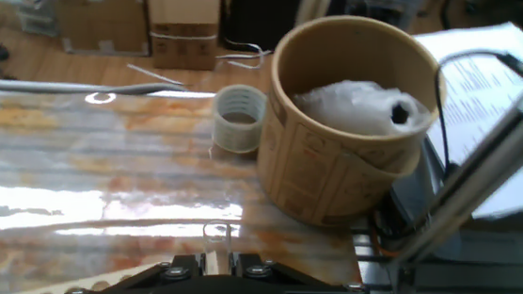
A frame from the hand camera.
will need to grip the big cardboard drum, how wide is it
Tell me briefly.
Looks like 17.9 centimeters.
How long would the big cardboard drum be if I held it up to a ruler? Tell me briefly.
Maybe 28.1 centimeters.
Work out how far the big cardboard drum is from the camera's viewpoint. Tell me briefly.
Maybe 49.6 centimeters.
